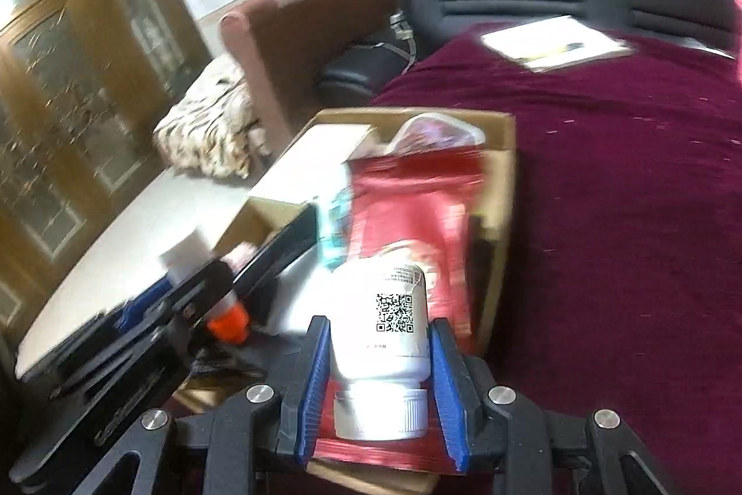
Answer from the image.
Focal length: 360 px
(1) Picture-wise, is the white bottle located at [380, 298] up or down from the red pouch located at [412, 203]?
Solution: down
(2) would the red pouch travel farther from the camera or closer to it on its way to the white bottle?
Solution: closer
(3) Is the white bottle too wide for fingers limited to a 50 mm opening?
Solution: nope
